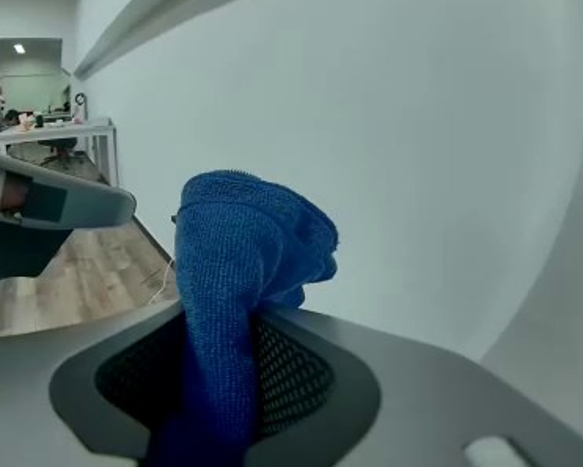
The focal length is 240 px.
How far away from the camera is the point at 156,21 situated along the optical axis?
2.547 feet

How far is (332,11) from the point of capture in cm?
41.2

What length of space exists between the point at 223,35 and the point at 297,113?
413 mm

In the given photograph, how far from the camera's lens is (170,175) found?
103.3 centimetres

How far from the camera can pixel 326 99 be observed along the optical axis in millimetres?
503

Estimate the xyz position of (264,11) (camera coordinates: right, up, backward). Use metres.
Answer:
(-0.036, 0.607, -0.492)

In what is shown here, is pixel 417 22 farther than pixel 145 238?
No

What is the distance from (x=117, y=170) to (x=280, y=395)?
2.240m

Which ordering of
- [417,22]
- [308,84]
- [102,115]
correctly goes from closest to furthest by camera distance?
[417,22], [308,84], [102,115]

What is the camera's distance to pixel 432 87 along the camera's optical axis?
0.380 m

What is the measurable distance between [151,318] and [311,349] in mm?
58

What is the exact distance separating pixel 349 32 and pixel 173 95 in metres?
0.807

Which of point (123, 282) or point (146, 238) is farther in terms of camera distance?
point (146, 238)

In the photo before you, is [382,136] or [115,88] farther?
[115,88]

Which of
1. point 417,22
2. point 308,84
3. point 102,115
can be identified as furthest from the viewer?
point 102,115

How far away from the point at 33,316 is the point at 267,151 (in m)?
1.259

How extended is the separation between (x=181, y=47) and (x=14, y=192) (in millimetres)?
1049

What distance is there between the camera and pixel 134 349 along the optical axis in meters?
0.063

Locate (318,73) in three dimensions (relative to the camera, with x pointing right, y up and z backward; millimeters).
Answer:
(80, 365, -489)

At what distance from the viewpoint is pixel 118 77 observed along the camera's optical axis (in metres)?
1.225

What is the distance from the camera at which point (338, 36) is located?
1.413ft

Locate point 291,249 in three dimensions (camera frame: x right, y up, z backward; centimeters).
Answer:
(0.0, -0.7, -11.5)

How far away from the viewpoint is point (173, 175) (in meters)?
1.007
